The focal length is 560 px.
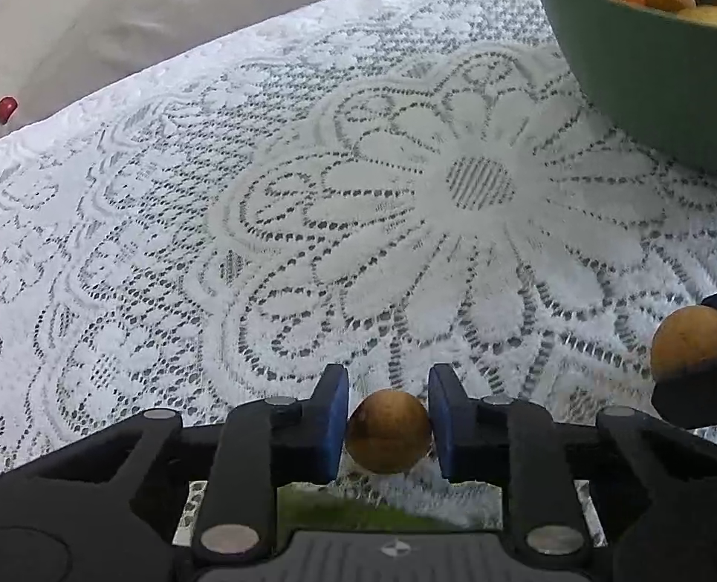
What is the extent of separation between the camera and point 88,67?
517 mm

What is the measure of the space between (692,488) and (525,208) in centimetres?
16.0

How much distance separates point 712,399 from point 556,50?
233 millimetres

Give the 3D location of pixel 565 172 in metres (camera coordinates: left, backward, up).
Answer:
(-0.086, -0.217, 0.049)

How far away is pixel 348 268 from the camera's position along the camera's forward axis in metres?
0.22

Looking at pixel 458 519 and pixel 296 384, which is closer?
pixel 458 519

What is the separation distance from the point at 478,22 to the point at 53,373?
319mm

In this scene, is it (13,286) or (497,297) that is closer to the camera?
(497,297)

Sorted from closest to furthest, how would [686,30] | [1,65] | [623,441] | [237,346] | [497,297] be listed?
1. [623,441]
2. [686,30]
3. [497,297]
4. [237,346]
5. [1,65]

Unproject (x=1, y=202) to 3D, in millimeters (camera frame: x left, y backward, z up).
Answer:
(278, -363, 62)

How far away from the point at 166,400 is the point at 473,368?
0.378 ft

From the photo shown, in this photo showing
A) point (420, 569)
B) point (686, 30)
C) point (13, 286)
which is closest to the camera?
point (420, 569)

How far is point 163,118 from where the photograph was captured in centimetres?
35.5

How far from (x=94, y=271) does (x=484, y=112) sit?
214 millimetres

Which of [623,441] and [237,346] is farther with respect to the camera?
[237,346]

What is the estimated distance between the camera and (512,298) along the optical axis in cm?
18.6

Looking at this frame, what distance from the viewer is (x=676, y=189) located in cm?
19.3

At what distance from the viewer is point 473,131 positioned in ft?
0.81

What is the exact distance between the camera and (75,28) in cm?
64.6

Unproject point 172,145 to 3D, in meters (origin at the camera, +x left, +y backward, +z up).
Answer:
(0.118, -0.326, 0.089)

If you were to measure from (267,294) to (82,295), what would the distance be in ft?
0.35

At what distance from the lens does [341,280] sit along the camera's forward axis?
216 mm

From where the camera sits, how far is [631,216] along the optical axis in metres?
0.19
